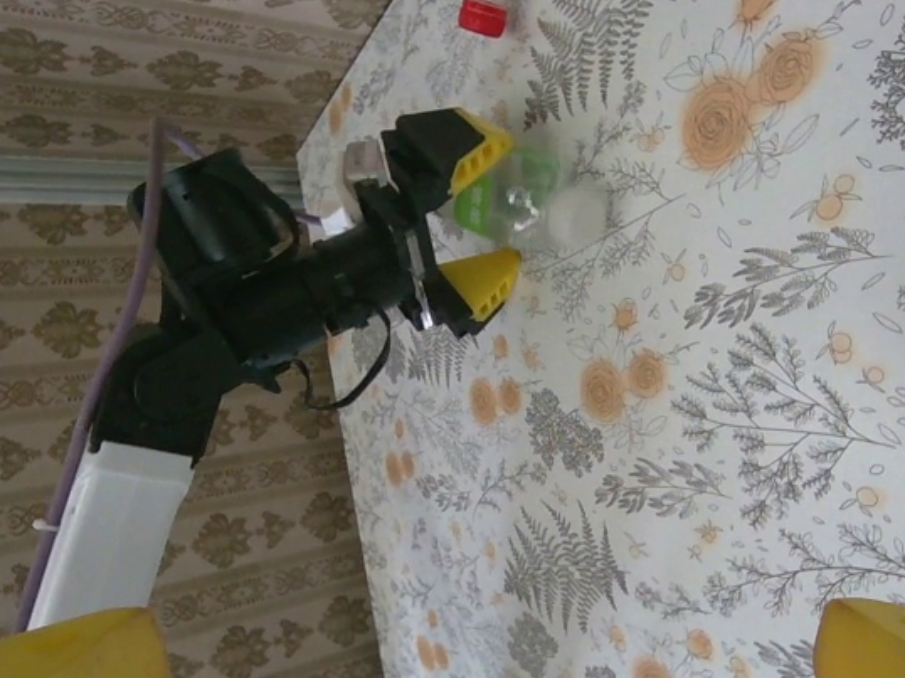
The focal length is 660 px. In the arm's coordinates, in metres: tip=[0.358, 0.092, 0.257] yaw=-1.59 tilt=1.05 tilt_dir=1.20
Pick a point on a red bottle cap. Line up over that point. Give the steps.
Red bottle cap: at (481, 14)
Spot straight below the gripper: right of the image
Gap right in the image ≈ -0.319 m
Gap up in the image ≈ 0.233 m
Image right, in the arm's axes = (cos(yaw), sin(yaw)) = (cos(-1.59), sin(-1.59)) = (-0.019, -1.000)
Image up, in the arm's axes = (-sin(yaw), cos(yaw)) = (1.000, -0.019)
Move = gap right × image right + gap up × image up = -0.319 × (-0.019, -1.000) + 0.233 × (1.000, -0.019) = (0.239, 0.315) m
Target = tip + move = (0.358, 0.092) + (0.239, 0.315) = (0.597, 0.407) m
Length of the move = √(0.239² + 0.315²) = 0.395 m
Lined up before moving (within 0.02 m)? 0.395 ≥ 0.02, so no
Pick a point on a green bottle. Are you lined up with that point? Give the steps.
Green bottle: at (532, 197)
Spot straight below the gripper: right of the image
Gap right in the image ≈ -0.294 m
Gap up in the image ≈ 0.111 m
Image right, in the arm's axes = (cos(yaw), sin(yaw)) = (cos(-1.59), sin(-1.59)) = (-0.019, -1.000)
Image up, in the arm's axes = (-sin(yaw), cos(yaw)) = (1.000, -0.019)
Move = gap right × image right + gap up × image up = -0.294 × (-0.019, -1.000) + 0.111 × (1.000, -0.019) = (0.117, 0.292) m
Target = tip + move = (0.358, 0.092) + (0.117, 0.292) = (0.475, 0.384) m
Length of the move = √(0.117² + 0.292²) = 0.315 m
Lined up (within 0.02 m)? 0.315 ≥ 0.02, so no
